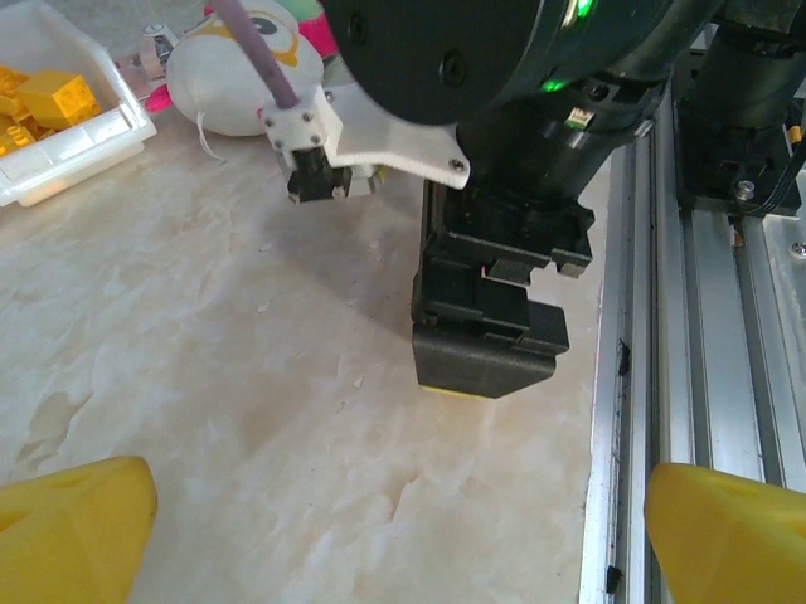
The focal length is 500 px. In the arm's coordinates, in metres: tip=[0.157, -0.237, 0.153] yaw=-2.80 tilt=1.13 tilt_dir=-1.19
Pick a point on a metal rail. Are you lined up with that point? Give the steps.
Metal rail: pixel (719, 315)
Where the gripper would land if it went straight down: (421, 602)
Gap right in the image ≈ 0.171 m
Gap up in the image ≈ 0.139 m
Image right, in the arm's axes = (cos(yaw), sin(yaw)) = (cos(-2.80), sin(-2.80)) = (-0.942, -0.335)
Image up, in the arm's axes = (-sin(yaw), cos(yaw)) = (0.335, -0.942)
Move = gap right · image right + gap up · image up = 0.171 · (-0.942, -0.335) + 0.139 · (0.335, -0.942) = (-0.115, -0.188) m
Target = tip + move = (0.157, -0.237) + (-0.115, -0.188) = (0.042, -0.425) m
Distance to move = √((-0.115)² + (-0.188)²) = 0.220 m
Lined up (within 0.02 m)? 0.220 ≥ 0.02, so no
